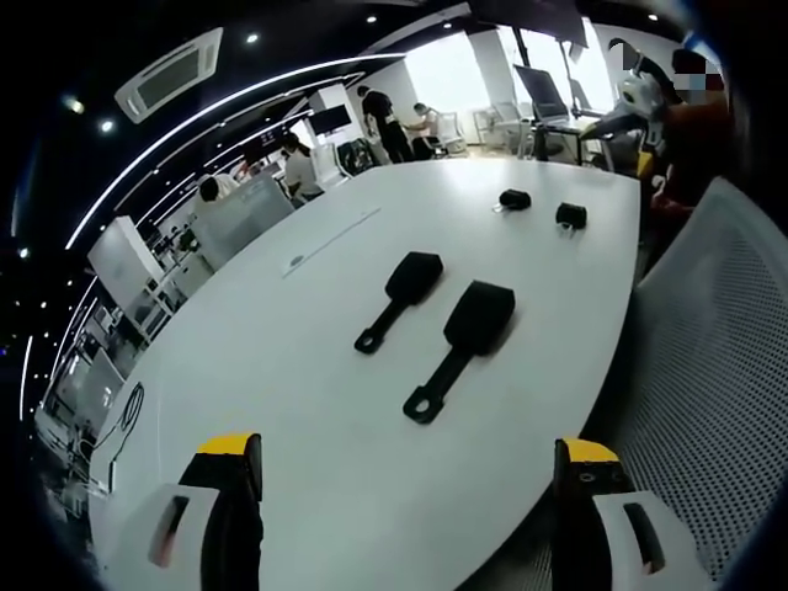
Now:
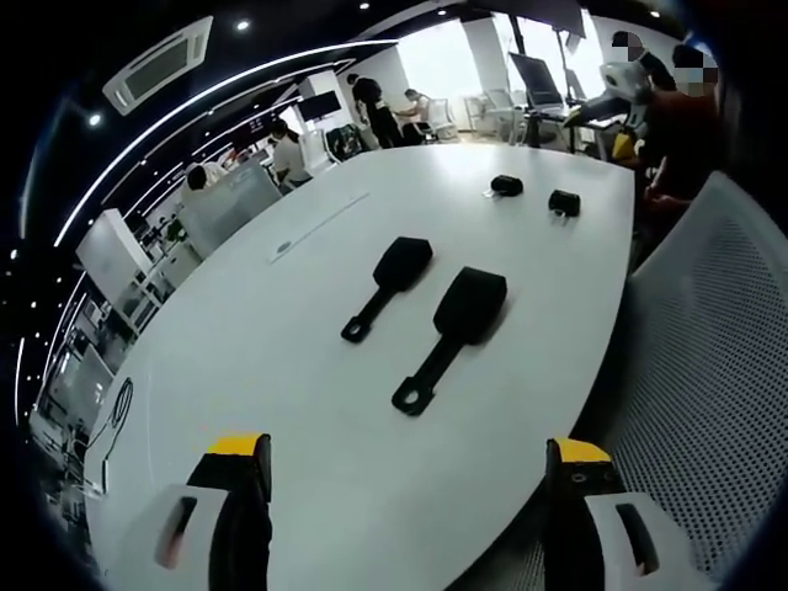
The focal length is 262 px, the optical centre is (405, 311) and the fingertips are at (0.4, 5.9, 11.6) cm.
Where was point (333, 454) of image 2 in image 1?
[342, 461]
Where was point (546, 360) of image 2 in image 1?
[552, 370]
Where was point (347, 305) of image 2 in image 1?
[359, 318]
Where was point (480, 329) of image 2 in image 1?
[489, 340]
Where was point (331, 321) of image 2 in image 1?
[344, 333]
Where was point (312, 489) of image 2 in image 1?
[319, 495]
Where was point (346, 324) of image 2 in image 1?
[359, 336]
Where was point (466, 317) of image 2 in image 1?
[475, 329]
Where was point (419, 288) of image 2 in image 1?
[430, 302]
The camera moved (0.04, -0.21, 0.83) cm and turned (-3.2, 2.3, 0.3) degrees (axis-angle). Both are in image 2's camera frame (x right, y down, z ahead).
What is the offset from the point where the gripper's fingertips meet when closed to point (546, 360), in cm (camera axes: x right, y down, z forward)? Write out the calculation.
In image 1: (552, 370)
Lens distortion: too large to triangulate
Estimated depth ≈ 20.8 cm
Right of the camera ≈ 12.6 cm
Down from the camera ≈ 4.4 cm
From the fingertips = (right, down, depth) - fingertips = (12.6, 4.4, 20.8) - (0.4, 5.9, 11.6) = (12.2, -1.5, 9.2) cm
Between the fingers? no
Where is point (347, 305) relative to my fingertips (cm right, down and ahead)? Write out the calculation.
In image 1: (359, 318)
Lens distortion: small
Corrected for the turn = (359, 318) rotated by (3.2, -2.3, -0.3) degrees = (348, 304)
Disparity in x = 348 - 347 = 1 px, too small to triangulate
Estimated depth ≈ 33.3 cm
Right of the camera = (x - centre x) · depth / focal length = (347 - 405) · 33.3 / 262 = -7.4 cm
Down from the camera = (y - centre y) · depth / focal length = (305 - 311) · 33.3 / 262 = -0.8 cm
From the fingertips = (right, down, depth) - fingertips = (-7.4, -0.8, 33.3) - (0.4, 5.9, 11.6) = (-7.8, -6.7, 21.7) cm
Between the fingers? no
